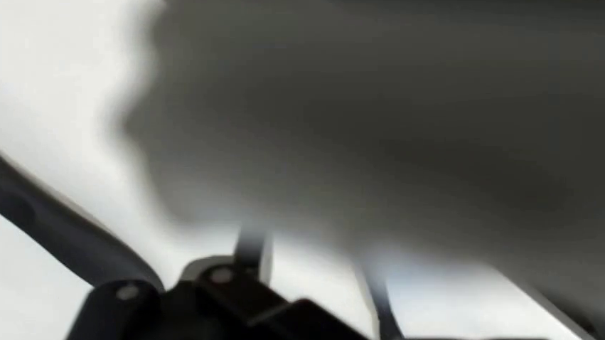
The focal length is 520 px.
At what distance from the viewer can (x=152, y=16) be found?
0.833 ft

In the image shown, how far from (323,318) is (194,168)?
7.26 inches

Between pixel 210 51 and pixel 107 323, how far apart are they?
167mm

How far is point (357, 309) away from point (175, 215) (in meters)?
0.118

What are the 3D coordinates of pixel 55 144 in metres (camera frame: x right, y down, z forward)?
(-0.129, -0.014, 0.275)

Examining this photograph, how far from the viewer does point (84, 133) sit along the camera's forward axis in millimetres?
273

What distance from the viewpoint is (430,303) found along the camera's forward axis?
302mm

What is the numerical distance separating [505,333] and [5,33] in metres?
0.318

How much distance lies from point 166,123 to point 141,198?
48 millimetres

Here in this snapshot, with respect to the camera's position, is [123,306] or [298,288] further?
[298,288]

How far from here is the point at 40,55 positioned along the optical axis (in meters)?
0.261

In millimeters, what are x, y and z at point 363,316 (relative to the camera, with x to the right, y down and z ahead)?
(36, 86, 307)

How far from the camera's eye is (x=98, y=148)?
0.276m

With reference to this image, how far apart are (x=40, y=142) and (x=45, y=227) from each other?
0.044m

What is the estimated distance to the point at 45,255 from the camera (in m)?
0.297

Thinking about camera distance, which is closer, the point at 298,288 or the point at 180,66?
the point at 180,66

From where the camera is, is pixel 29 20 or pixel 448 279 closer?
pixel 29 20

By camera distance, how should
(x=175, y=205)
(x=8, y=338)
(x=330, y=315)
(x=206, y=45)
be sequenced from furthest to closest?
(x=8, y=338) > (x=175, y=205) > (x=206, y=45) > (x=330, y=315)

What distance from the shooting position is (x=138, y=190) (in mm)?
283

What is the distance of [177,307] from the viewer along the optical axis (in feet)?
0.368

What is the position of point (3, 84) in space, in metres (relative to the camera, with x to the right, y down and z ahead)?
(-0.151, -0.043, 0.266)

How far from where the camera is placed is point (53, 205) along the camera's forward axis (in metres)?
0.277

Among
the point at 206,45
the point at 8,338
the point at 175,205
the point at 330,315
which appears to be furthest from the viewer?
the point at 8,338
